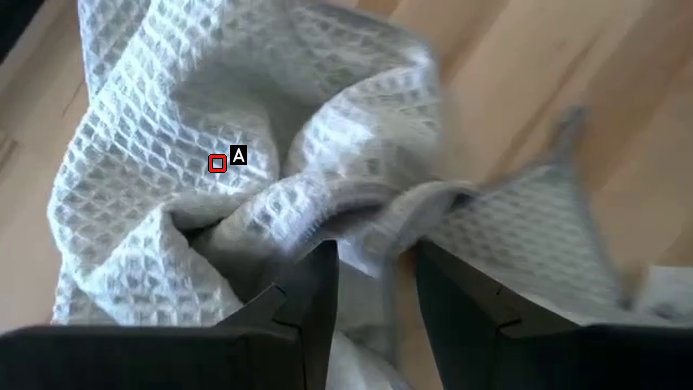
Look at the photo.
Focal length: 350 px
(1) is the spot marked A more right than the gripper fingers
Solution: nope
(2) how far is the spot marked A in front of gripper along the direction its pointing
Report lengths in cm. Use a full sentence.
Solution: Measured along the approach axis, the fingertips are short of the spot marked A by 4.2 centimeters.
